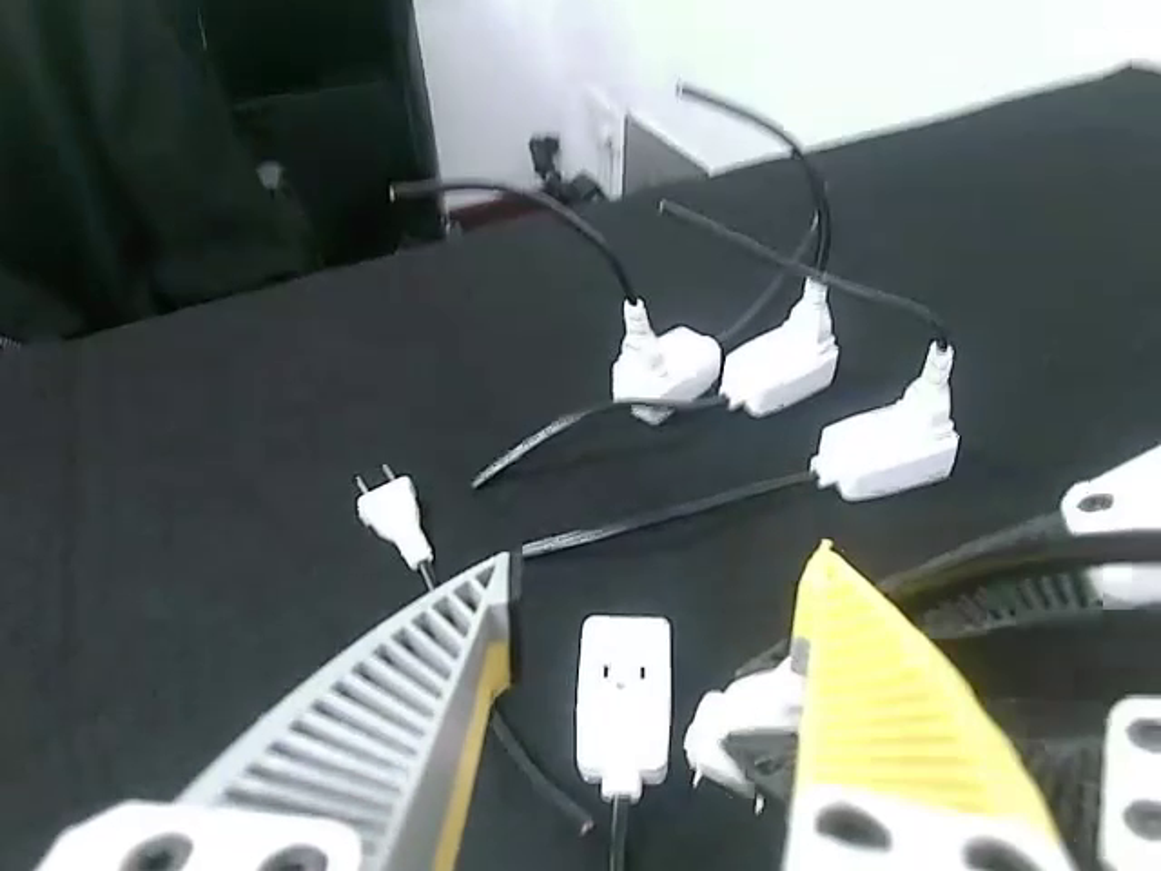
For the white outlet socket to get to the loose two-prong plug, it must be dragged across the image to the left.
Considering only the image's vertical axis, the way the white outlet socket lies from the loose two-prong plug is down.
